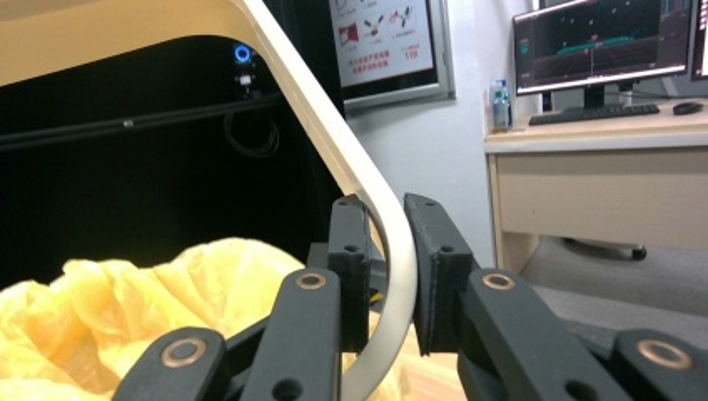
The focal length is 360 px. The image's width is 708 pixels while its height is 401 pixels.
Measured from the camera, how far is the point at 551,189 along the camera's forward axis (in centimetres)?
137.8

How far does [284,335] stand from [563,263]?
206.7 cm

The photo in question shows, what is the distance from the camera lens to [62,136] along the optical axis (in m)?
1.030

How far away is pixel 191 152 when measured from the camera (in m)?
1.378

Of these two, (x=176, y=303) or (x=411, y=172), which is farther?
(x=411, y=172)

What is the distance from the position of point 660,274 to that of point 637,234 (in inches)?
20.18

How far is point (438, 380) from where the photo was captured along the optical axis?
499 mm

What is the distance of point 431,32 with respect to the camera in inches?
56.43

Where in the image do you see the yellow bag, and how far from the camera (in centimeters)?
(167, 293), 22.8 centimeters

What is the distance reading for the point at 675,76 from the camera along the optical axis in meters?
1.338

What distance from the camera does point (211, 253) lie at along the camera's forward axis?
0.249 metres

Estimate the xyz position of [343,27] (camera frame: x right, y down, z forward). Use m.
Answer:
(-0.045, -0.785, 1.645)

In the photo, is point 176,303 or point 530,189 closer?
point 176,303

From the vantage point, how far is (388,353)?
0.265 ft

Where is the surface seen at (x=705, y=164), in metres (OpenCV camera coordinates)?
(1.048, -0.106, 1.073)

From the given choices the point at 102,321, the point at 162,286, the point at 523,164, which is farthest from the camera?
the point at 523,164

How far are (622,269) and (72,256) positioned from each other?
85.50 inches

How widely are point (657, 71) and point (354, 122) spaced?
124.2 cm
